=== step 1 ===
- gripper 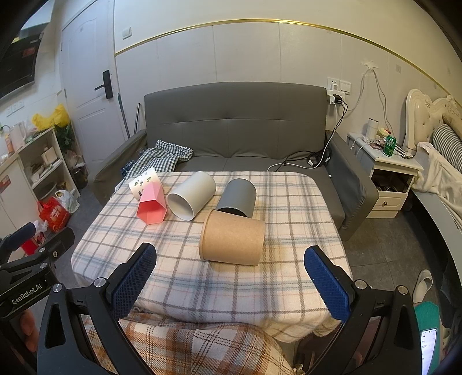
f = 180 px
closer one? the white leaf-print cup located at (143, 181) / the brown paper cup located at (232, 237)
brown paper cup
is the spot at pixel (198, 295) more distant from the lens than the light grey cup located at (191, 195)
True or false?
False
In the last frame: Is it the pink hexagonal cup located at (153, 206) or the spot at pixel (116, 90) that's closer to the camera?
pink hexagonal cup located at (153, 206)
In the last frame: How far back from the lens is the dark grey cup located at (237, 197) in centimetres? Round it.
32
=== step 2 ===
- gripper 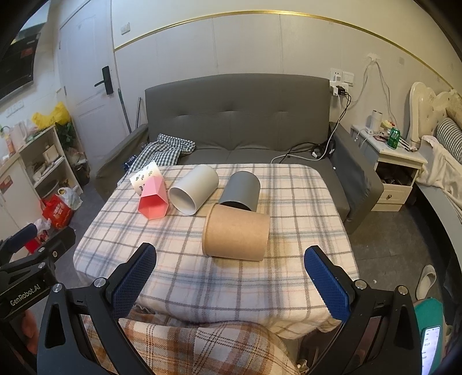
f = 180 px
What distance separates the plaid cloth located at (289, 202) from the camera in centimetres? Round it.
37
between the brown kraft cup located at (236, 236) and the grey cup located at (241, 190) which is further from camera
grey cup
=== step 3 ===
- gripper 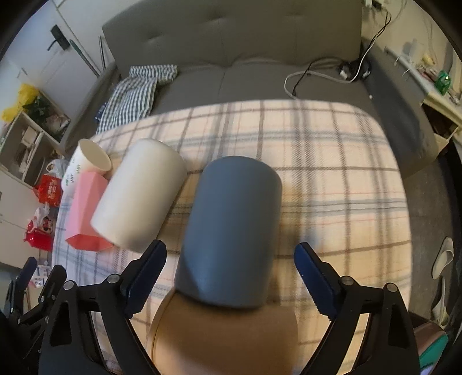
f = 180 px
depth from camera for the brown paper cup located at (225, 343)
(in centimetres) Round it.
7
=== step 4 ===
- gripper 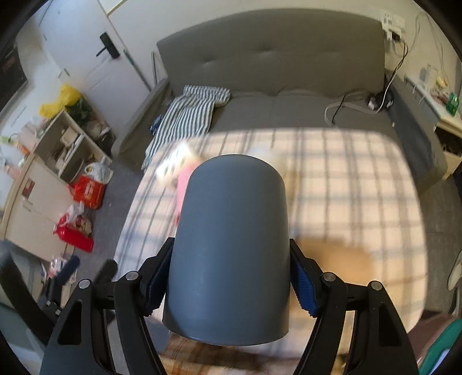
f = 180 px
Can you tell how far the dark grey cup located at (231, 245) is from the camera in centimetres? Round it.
8
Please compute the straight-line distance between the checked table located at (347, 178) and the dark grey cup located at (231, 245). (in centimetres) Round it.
26
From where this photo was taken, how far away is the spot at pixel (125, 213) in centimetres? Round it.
107
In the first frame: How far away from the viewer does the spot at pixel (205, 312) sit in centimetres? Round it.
21
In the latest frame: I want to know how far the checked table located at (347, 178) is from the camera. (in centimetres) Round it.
25
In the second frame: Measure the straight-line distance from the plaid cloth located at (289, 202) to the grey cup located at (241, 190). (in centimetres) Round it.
13
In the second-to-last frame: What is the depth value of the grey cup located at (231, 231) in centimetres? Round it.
10
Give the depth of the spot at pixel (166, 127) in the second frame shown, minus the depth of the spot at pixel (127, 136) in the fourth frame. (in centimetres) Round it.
33
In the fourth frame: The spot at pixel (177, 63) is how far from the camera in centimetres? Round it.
74
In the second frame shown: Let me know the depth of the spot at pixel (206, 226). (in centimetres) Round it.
23
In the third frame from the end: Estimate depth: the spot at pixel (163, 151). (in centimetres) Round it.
98
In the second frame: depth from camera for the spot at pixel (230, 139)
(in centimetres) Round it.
101
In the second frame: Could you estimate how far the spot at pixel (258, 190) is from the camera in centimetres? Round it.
33
